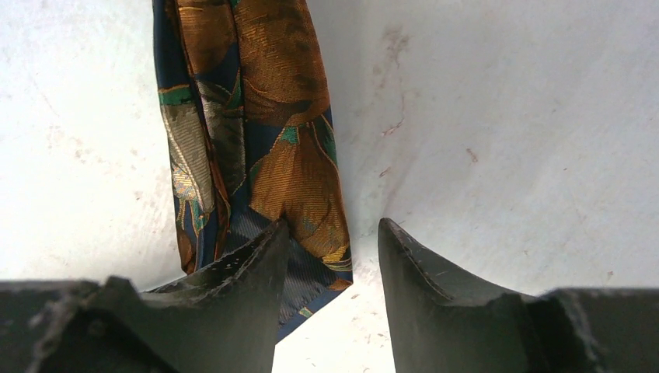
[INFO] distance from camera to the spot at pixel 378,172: 0.129 m
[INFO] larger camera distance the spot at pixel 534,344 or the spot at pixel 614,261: the spot at pixel 614,261
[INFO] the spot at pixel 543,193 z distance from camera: 0.132 m
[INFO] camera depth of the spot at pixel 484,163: 0.128 m
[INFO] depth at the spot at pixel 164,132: 0.124 m
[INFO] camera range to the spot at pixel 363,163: 0.128 m
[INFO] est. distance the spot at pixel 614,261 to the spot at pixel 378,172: 0.110 m
